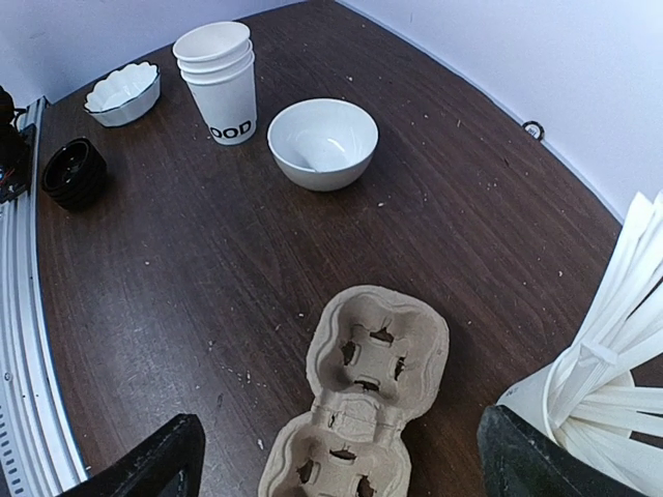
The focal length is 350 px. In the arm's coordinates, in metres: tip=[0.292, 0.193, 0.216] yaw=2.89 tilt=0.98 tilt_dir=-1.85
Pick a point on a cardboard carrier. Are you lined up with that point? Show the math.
Cardboard carrier: pixel (373, 363)
Where the gripper would land if lowered vertically: (334, 440)
Gap right in the picture ≈ 0.035 m
Gap up in the picture ≈ 0.068 m
Picture right, in the arm's axes = (cos(yaw), sin(yaw)) = (cos(2.89), sin(2.89)) = (-0.969, 0.249)
Picture up, in the arm's axes = (-sin(yaw), cos(yaw)) = (-0.249, -0.969)
Move = gap right * picture right + gap up * picture up = 0.035 * (-0.969, 0.249) + 0.068 * (-0.249, -0.969) = (-0.051, -0.057) m
Target = tip + move = (0.292, 0.193) + (-0.051, -0.057) = (0.241, 0.136) m
Distance to move = sqrt((-0.051)^2 + (-0.057)^2) = 0.076 m
Lined up (within 0.02 m)? 0.076 >= 0.02, so no
